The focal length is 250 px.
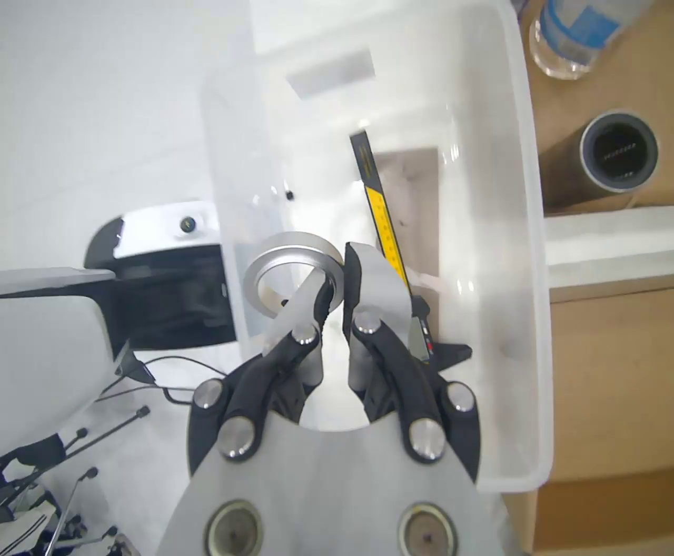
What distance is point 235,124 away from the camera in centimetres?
18.9

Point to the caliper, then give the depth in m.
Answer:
(383, 209), 0.235 m

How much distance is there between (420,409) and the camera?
6.3 cm

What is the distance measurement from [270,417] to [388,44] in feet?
0.668

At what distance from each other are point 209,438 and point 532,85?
310mm

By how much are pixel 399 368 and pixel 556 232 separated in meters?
0.226

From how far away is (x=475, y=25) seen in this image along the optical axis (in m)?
0.137

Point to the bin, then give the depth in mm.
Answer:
(533, 254), 133 mm

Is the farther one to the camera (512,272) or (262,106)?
(262,106)

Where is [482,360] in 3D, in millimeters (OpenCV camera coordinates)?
(137, 86, 234)

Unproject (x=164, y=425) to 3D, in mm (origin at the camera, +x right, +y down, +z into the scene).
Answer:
(-886, 806, 1238)

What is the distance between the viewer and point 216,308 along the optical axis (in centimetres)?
78.6

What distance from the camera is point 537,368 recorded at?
139 mm

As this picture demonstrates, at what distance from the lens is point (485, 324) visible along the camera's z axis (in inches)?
8.89

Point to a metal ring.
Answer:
(290, 243)

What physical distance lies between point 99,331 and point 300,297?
0.438 meters

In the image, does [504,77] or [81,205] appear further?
[81,205]

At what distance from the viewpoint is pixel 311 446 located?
5.9cm

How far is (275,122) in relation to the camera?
0.250 meters

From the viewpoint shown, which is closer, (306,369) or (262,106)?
(306,369)
